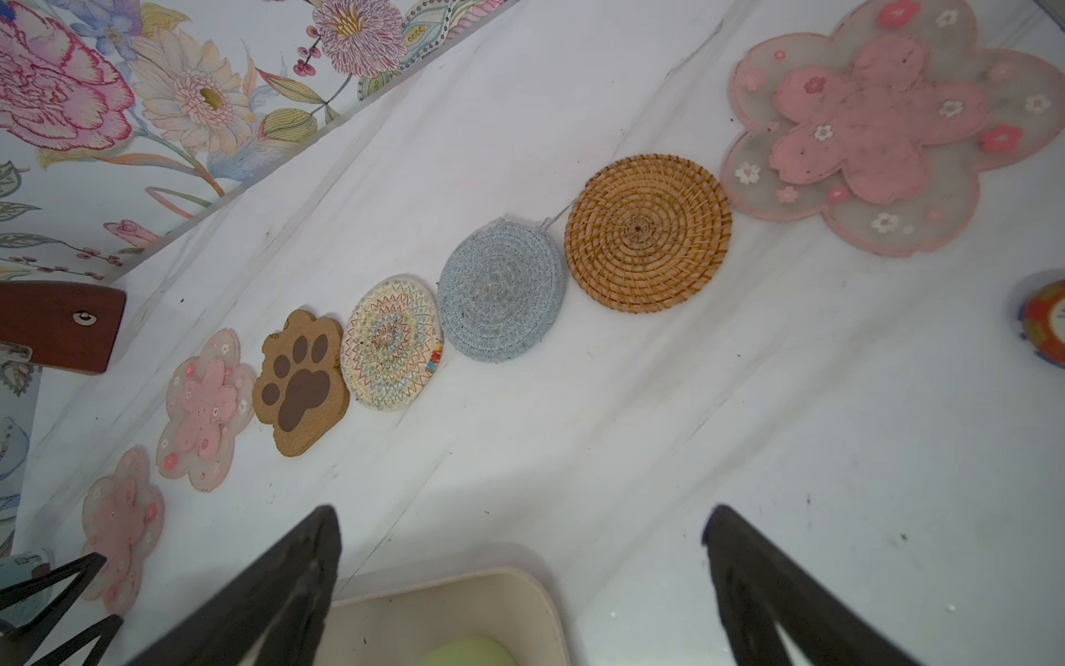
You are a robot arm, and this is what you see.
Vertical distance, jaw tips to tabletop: 15.7 cm
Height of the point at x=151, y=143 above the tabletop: 6.9 cm
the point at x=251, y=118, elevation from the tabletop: 2.8 cm
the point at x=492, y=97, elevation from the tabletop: 0.0 cm
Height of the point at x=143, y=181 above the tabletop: 4.6 cm
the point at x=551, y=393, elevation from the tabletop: 0.0 cm
